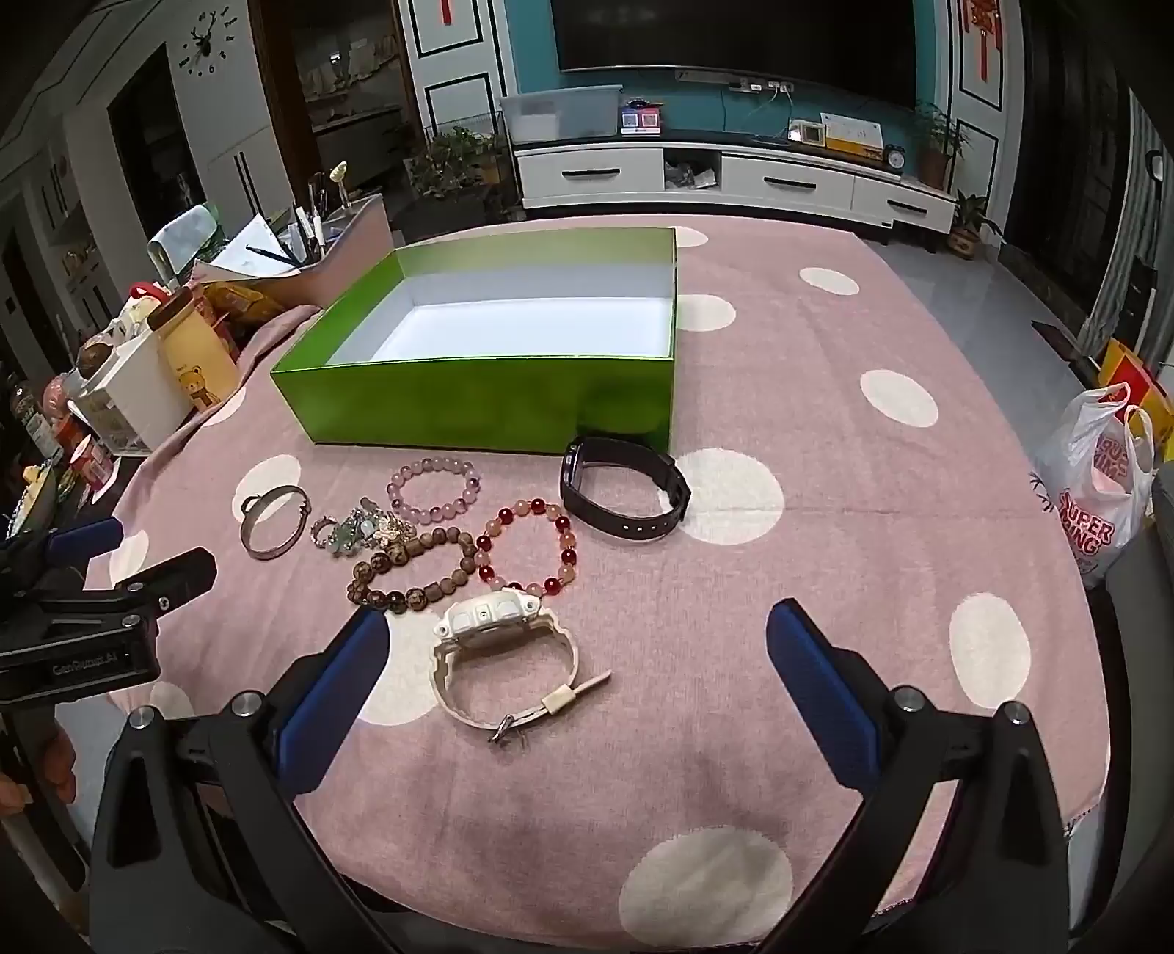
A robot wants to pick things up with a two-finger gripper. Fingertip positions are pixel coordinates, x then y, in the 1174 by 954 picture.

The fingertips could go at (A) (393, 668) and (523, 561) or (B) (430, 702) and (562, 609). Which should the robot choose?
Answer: B

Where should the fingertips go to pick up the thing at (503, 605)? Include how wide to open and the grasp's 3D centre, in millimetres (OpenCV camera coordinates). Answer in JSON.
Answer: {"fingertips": [[437, 730], [578, 613]], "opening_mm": 84, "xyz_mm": [-32, 86, 184]}

